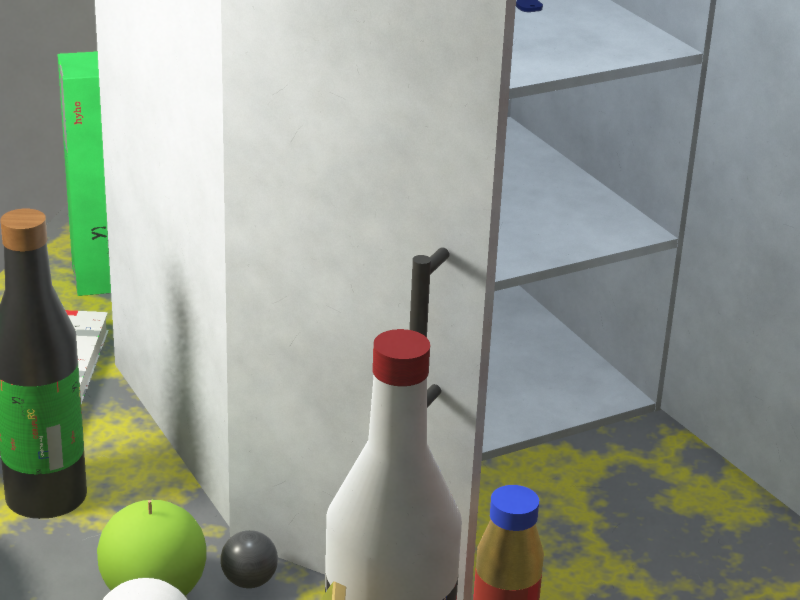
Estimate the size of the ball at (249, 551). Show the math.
True size ≈ 3.9 cm
Edge pixels: (249, 530), (249, 587)
Size in the image = 587 − 530 = 57 px
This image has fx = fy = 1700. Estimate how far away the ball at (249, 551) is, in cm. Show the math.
Depth = focal length × true size ÷ size in the image = 1700 × 3.9 ÷ 57 = 116.3 cm
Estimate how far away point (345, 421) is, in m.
1.119
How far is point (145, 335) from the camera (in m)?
1.326
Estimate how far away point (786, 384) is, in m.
1.248
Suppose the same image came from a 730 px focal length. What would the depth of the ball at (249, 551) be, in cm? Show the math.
Depth = focal length × true size ÷ size in the image = 730 × 3.9 ÷ 57 = 49.9 cm
